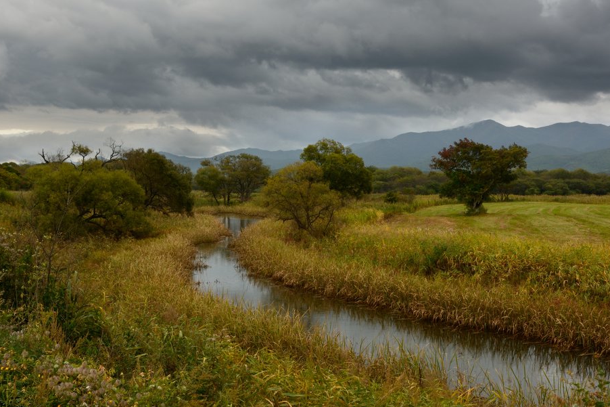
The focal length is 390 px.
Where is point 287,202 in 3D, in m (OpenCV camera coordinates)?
(-1.05, 0.01, 22.77)

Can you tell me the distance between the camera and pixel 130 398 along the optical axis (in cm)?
354

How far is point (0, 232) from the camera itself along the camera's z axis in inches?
347

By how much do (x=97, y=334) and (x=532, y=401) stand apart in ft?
24.0

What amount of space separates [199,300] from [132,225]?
13497mm

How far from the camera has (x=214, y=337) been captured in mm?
6627

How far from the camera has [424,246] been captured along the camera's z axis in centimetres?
1583

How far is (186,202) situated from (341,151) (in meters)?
26.0

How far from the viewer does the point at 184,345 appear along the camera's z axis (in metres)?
6.42

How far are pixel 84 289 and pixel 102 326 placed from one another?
209 cm

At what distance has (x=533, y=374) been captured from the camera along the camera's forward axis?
8.36 m

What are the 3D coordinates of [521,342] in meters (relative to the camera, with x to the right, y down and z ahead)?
(5.74, 3.69, 10.15)

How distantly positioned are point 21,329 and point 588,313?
39.2 feet

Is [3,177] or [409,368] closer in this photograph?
[409,368]

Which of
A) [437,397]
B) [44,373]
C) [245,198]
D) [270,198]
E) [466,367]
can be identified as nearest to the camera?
[44,373]

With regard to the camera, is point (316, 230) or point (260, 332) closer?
point (260, 332)

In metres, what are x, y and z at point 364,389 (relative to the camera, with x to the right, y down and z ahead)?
(0.85, 2.63, 5.39)

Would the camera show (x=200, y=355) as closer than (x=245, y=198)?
Yes

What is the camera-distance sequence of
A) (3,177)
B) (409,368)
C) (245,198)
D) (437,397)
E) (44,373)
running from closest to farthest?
(44,373) → (437,397) → (409,368) → (3,177) → (245,198)

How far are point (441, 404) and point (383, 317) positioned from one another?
751 centimetres

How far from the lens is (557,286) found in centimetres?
1212

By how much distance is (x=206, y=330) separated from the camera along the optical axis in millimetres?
7900

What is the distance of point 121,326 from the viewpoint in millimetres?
6526
